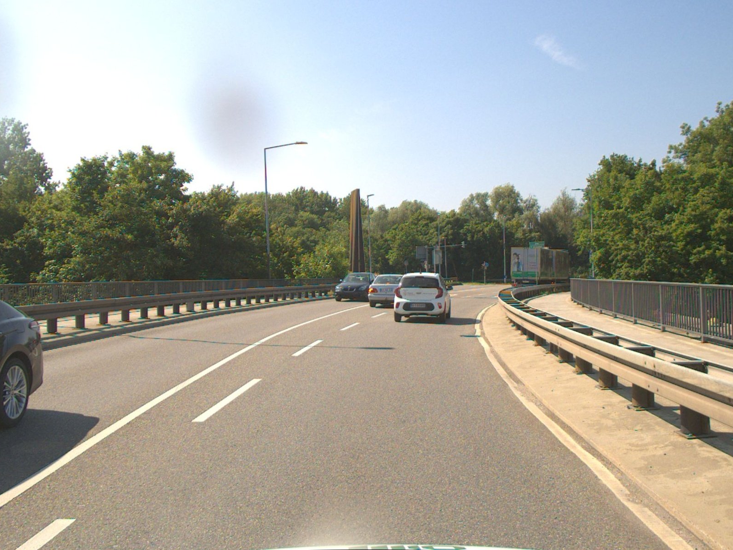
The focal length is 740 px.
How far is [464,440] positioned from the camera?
6944 millimetres

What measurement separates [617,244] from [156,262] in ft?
114

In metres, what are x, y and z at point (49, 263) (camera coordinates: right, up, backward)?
(-20.15, 0.67, -46.99)

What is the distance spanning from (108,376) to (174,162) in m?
37.4

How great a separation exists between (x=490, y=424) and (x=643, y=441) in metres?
1.69

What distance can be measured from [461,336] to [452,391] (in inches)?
341

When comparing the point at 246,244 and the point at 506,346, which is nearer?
the point at 506,346

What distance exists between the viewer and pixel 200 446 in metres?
6.72

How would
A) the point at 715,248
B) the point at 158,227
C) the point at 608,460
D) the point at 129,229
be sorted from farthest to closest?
the point at 715,248, the point at 158,227, the point at 129,229, the point at 608,460

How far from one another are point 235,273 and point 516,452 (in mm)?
37451

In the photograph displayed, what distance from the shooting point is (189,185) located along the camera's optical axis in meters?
47.9

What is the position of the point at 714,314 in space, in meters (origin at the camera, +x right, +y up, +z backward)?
(5.97, -0.64, -12.67)

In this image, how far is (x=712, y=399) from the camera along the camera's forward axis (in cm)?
549

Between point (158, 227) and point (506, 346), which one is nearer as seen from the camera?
point (506, 346)

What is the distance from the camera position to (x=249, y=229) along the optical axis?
158 feet

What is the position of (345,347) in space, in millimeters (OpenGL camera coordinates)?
(-435, -1434, -15370)

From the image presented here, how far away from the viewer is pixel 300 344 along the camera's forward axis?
1590 cm

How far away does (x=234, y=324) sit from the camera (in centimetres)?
2164

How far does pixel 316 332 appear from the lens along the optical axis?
19.2 m

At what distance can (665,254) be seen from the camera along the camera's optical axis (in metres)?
51.3

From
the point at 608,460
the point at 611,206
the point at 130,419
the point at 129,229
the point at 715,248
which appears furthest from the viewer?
the point at 611,206

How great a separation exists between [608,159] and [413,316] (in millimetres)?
63530

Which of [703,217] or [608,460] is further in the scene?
[703,217]
